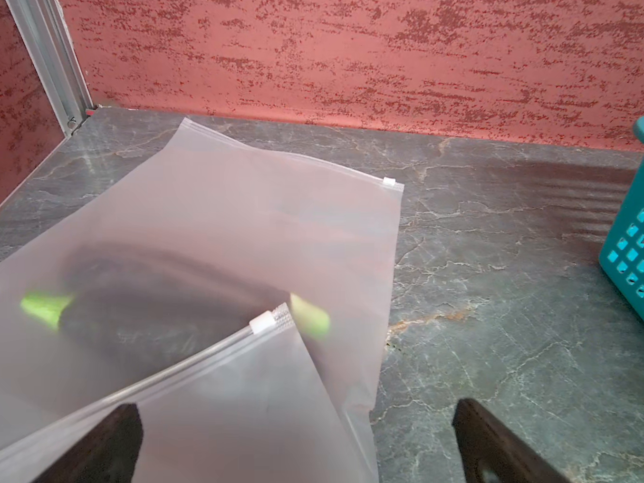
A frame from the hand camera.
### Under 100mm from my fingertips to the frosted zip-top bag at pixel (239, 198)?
Nope

